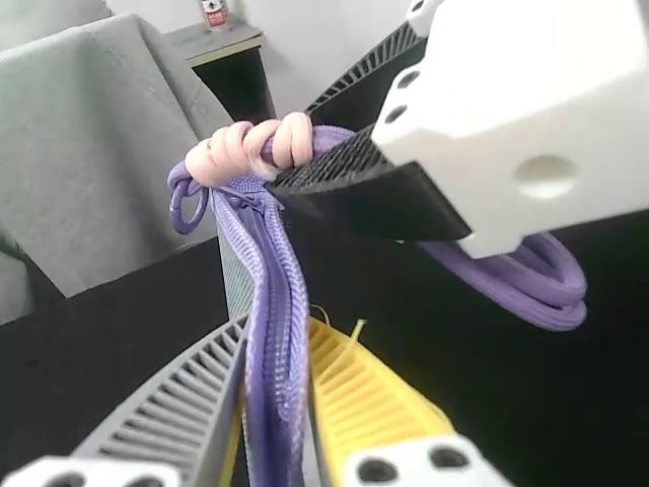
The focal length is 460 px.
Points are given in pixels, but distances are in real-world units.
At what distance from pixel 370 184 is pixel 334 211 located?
21mm

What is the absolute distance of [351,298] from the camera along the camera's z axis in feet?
1.472

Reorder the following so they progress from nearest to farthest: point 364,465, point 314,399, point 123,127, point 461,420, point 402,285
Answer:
point 364,465 → point 314,399 → point 461,420 → point 402,285 → point 123,127

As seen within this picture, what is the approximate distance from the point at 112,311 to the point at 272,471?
1.576 feet

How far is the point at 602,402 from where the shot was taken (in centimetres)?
31.3

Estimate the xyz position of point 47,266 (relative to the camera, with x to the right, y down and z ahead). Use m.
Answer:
(-0.394, 0.044, 0.686)

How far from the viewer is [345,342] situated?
0.113 metres

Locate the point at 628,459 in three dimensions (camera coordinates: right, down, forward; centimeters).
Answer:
(19.4, 13.7, 28.0)

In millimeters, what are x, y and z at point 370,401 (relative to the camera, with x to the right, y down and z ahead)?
(12, 33, 93)

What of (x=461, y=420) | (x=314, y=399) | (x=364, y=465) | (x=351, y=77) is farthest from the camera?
(x=461, y=420)

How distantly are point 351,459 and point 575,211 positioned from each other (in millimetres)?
62

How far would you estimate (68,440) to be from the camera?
0.390 meters

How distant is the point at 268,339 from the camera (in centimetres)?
11.1

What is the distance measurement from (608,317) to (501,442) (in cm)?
14.1

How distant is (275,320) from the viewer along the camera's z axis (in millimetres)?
115

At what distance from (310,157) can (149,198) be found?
639 millimetres

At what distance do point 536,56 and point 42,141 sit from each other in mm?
699

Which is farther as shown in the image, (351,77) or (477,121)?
(351,77)

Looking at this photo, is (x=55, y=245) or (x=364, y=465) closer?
(x=364, y=465)

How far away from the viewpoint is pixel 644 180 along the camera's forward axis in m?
0.080

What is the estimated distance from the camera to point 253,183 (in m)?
0.160

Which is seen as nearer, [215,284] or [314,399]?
[314,399]

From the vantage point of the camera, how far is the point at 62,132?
644 millimetres
